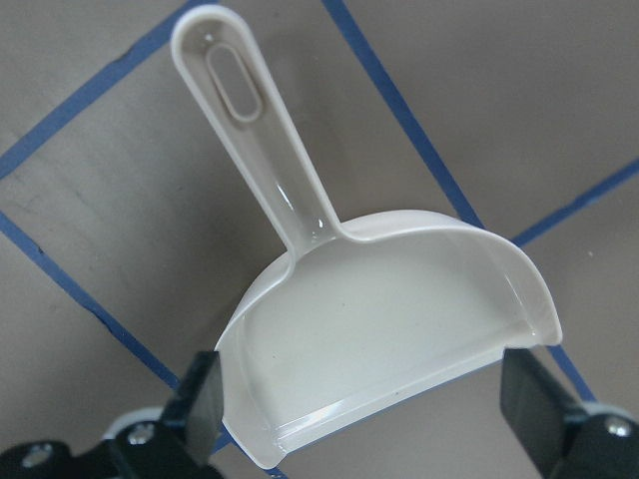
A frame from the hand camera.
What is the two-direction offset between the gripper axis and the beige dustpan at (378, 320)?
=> 2.1 cm right and 5.4 cm down.
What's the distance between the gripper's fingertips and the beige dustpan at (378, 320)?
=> 17.4 cm.
